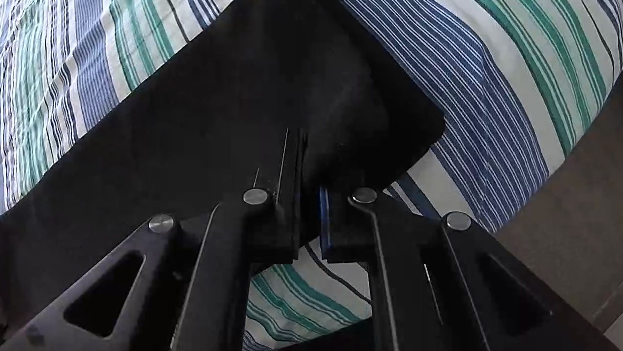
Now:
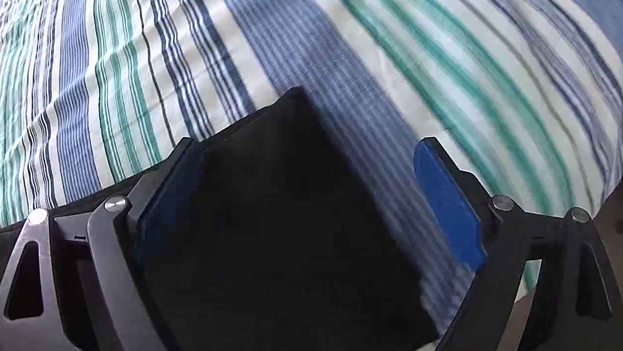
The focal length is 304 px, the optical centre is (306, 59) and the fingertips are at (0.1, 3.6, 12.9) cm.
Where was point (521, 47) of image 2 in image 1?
out of view
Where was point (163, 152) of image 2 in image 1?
[176, 48]
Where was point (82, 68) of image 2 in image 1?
[97, 14]
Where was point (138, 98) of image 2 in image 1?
[151, 14]
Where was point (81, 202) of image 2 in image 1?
[101, 126]
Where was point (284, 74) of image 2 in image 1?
out of view
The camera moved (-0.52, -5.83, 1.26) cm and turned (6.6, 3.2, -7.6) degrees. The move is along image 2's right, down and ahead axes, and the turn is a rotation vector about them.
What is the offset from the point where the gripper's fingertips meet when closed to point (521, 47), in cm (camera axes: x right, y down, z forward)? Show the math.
In image 1: out of view, so can't triangulate
Estimated depth ≈ 14.9 cm
Right of the camera ≈ 13.0 cm
Down from the camera ≈ -0.7 cm
From the fingertips = (right, down, depth) - fingertips = (13.0, -0.7, 14.9) - (0.1, 3.6, 12.9) = (12.9, -4.3, 2.0) cm
If I closed now, would that point be between the fingertips? no
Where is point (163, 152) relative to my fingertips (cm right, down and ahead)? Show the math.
In image 1: (176, 48)
Lens distortion: too large to triangulate
Estimated depth ≈ 18.1 cm
Right of the camera ≈ -9.6 cm
Down from the camera ≈ 6.2 cm
From the fingertips = (right, down, depth) - fingertips = (-9.6, 6.2, 18.1) - (0.1, 3.6, 12.9) = (-9.7, 2.6, 5.2) cm
If I closed now, would that point be between the fingertips? no
